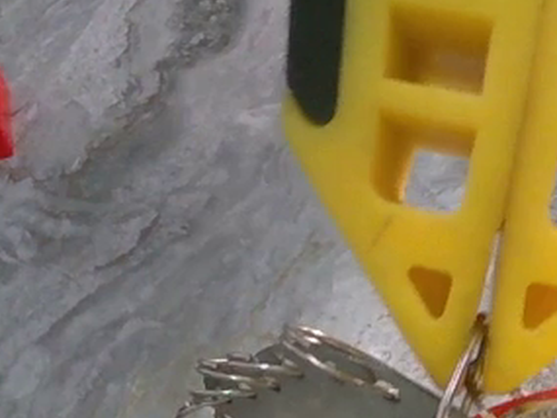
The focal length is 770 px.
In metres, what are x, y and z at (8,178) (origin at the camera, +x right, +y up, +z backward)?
(-0.135, 0.016, -0.408)

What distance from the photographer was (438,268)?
0.083m

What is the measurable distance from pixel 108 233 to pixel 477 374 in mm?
299

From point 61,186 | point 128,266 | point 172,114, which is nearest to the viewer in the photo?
point 128,266

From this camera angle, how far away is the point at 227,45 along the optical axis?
1.536ft

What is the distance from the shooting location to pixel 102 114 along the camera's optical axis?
436 millimetres

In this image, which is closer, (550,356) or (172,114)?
(550,356)

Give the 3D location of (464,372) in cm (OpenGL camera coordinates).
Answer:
(2.1, -1.9, -8.6)

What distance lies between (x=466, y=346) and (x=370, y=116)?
28mm

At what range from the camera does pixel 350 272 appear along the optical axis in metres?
0.332

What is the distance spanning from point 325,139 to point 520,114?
2.1 centimetres

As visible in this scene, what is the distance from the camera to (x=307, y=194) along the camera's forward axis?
0.370 metres

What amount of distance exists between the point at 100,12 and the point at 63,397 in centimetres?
28.8

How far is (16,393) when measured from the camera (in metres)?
0.315

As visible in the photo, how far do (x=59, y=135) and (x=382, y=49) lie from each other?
1.223 ft

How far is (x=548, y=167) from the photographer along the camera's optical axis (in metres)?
0.076

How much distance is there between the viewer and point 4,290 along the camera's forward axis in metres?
0.355

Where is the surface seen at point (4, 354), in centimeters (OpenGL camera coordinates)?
(-11.0, -5.9, -33.0)

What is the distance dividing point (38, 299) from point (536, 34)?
30.9cm

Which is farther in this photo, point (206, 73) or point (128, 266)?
point (206, 73)

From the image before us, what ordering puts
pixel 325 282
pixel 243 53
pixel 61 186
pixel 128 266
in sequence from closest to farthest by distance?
pixel 325 282
pixel 128 266
pixel 61 186
pixel 243 53

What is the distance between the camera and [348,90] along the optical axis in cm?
8.0

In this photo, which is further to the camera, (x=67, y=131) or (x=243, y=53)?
(x=243, y=53)
